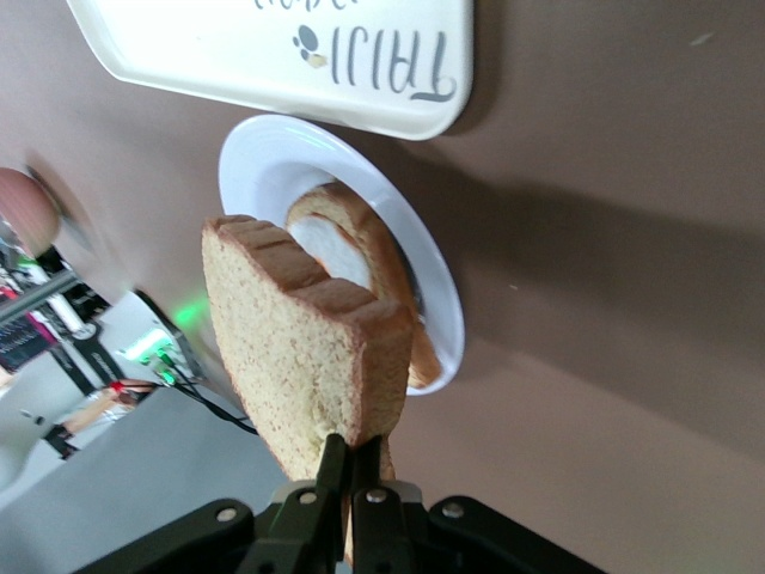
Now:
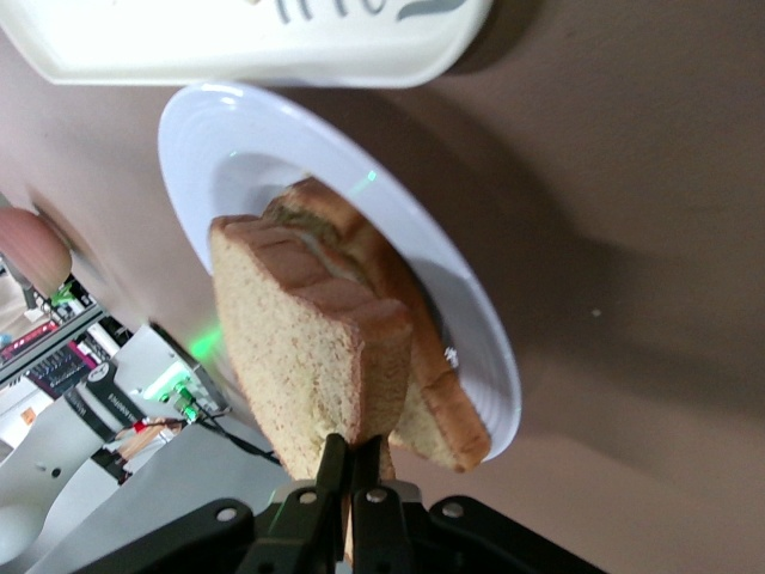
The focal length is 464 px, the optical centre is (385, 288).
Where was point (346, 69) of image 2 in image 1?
[373, 120]
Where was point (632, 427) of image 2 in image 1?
[534, 367]
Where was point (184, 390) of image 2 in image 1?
[165, 355]
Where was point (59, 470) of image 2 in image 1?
[41, 419]
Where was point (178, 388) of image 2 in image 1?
[159, 353]
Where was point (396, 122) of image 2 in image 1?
[400, 155]
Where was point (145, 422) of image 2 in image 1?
[123, 383]
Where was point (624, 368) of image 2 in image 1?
[529, 325]
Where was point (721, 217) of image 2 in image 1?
[575, 233]
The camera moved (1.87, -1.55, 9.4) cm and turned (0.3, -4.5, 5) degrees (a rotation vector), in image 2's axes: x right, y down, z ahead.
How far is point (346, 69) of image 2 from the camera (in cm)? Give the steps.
In image 1: (373, 120)
Lens distortion: small
With the camera's turn undone = (373, 120) rotated by (-0.3, 4.5, -5) degrees = (395, 123)
Parallax in y = 123 − 69 = 54 px
Pixels from centre = 123 − 288 = -165 px
Depth = (focal length × move down − pixels from centre × move ahead) / parallax = (464 × (-1.55) − (-165) × 9.4) / 54 = (-719.2 − (-1551)) / 54 = 831.8 / 54 = 15.4 cm
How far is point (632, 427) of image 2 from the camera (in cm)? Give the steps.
In image 1: (534, 367)
Lens distortion: small
With the camera's turn undone = (534, 367) rotated by (-0.3, 4.5, -5) degrees = (582, 357)
Parallax in y = 357 − 427 = -70 px
Pixels from centre = 357 − 288 = 69 px
Depth = (focal length × move down − pixels from centre × move ahead) / parallax = (464 × (-1.55) − 69 × 9.4) / (-70) = (-719.2 − 648.6) / (-70) = -1367.8 / (-70) = 19.5 cm
